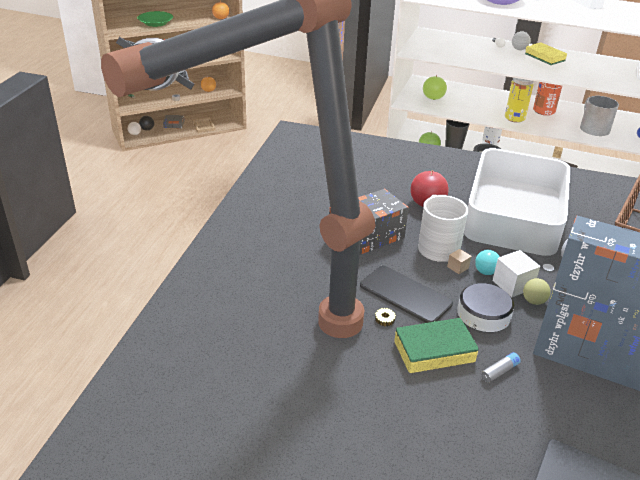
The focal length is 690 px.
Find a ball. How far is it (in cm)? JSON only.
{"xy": [536, 291], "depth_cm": 111.1}
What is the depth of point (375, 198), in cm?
125.1
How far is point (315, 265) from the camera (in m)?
1.200
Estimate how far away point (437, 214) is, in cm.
124.8
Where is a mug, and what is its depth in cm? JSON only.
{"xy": [442, 231], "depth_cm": 118.2}
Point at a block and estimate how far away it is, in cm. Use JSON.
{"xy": [515, 272], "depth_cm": 112.5}
